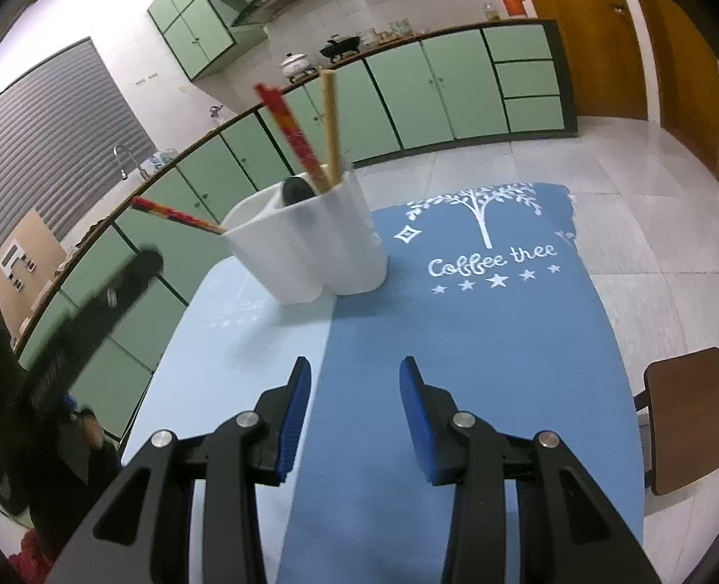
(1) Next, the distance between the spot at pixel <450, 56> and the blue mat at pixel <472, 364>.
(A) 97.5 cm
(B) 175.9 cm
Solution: B
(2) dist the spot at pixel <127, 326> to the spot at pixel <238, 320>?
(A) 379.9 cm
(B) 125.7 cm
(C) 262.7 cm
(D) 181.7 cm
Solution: B
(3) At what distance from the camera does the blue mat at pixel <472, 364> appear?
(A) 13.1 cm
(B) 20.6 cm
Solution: B
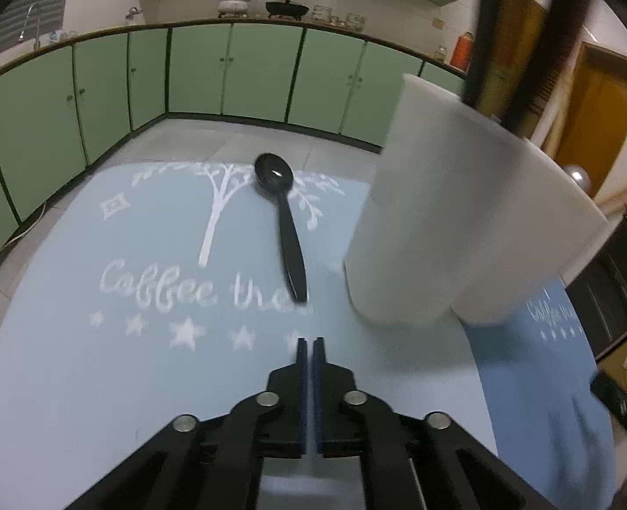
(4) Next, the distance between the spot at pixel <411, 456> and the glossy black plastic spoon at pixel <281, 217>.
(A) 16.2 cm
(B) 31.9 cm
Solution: A
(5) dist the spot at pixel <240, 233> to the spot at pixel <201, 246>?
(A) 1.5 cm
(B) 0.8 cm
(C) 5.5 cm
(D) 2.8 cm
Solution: D
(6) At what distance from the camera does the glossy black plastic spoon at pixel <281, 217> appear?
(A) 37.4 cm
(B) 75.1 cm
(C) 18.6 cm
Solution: C
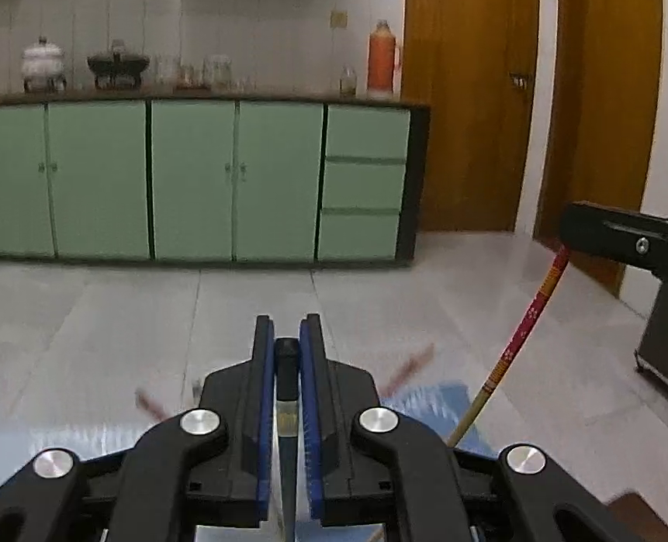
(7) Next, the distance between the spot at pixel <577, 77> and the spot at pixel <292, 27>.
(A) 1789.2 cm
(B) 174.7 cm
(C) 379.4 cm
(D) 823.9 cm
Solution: B
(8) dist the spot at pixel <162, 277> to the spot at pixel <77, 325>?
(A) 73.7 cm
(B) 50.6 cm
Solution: B
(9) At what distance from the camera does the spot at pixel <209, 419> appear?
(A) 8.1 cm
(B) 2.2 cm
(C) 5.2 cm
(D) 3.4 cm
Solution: A
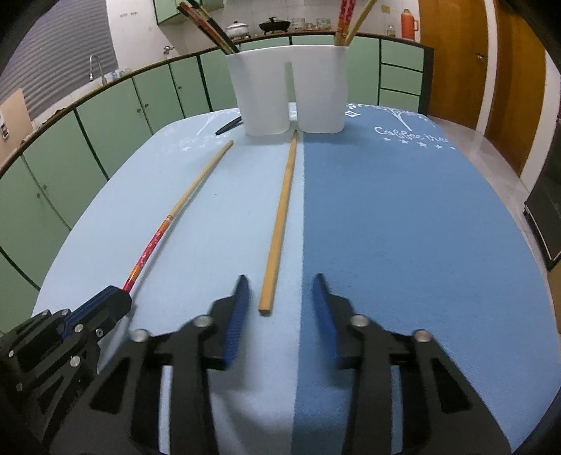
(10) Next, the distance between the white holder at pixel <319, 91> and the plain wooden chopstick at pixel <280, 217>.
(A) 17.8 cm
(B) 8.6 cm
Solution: A
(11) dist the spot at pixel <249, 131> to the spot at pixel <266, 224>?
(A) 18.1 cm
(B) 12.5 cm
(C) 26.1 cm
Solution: A
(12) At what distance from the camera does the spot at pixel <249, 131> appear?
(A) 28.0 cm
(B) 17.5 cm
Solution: A
